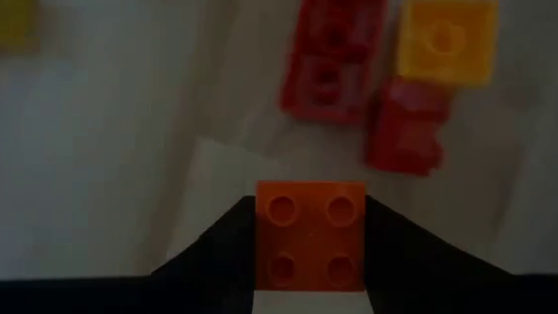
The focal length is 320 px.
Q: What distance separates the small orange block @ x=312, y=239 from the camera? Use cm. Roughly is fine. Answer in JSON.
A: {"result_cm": 9}
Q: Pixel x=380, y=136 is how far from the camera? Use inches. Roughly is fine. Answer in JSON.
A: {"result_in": 4}
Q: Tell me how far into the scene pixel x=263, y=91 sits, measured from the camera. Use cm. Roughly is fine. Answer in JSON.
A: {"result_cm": 15}
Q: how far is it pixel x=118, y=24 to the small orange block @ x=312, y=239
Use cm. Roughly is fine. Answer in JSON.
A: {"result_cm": 15}
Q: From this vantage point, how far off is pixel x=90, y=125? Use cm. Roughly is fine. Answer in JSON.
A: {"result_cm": 16}
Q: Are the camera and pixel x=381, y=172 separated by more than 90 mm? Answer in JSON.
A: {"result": true}
